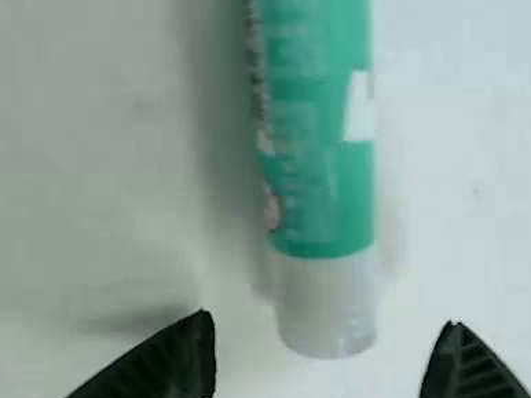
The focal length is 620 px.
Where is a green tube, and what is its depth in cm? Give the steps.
Position in the image: (311, 112)
Opposite edges: (254, 146), (372, 142)
Size in the image = sqrt((372 - 254)^2 + (146 - 142)^2) = 118 px
Physical size: about 2.5 cm
Distance = focal length * physical size / size in the image = 620 * 2.5 / 118 = 13.1 cm
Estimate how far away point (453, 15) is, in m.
0.14
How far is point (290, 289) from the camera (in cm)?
14.4
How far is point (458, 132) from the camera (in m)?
0.15
